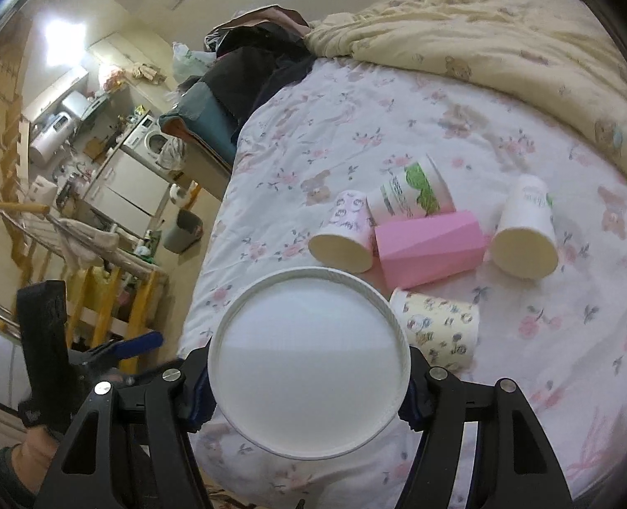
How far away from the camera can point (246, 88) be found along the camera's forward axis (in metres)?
0.672

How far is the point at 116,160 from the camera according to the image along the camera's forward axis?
1849 mm

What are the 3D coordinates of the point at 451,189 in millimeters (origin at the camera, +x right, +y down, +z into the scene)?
(167, -79, 269)

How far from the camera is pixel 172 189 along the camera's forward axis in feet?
5.846

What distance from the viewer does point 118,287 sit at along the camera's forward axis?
1.249 metres

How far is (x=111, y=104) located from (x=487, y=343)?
3.579 metres

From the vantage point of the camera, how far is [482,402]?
0.203 ft

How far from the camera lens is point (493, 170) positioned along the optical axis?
0.805 ft

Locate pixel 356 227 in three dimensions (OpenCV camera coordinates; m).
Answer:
(0.042, -0.026, 0.245)

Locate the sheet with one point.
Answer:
(522, 356)

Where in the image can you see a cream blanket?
(500, 46)

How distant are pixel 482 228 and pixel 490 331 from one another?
0.110 meters

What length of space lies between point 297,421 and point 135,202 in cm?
268.6

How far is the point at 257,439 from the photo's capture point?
0.064m

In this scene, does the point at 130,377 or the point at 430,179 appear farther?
the point at 430,179

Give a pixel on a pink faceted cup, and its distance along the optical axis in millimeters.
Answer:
(431,244), 197 millimeters

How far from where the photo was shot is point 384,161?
1.132ft

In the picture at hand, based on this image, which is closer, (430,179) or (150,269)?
(430,179)

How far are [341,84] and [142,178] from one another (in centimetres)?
245.8

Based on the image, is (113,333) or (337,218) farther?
(113,333)
